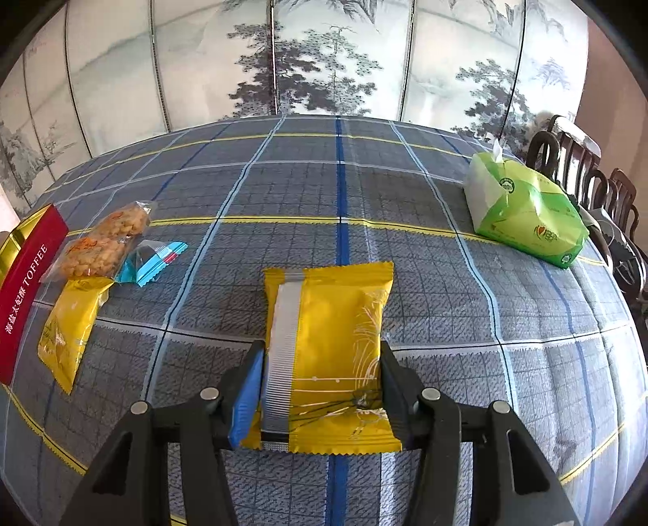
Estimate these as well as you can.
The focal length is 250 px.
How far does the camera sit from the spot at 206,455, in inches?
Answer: I'd say 1.9in.
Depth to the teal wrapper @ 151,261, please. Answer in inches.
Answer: Close to 5.4in.
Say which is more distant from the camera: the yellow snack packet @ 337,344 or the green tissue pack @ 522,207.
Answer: The green tissue pack is further.
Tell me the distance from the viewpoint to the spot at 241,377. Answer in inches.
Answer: That's 3.3in.
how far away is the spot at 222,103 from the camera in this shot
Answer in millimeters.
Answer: Somewhere near 725mm.
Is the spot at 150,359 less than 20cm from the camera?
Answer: Yes
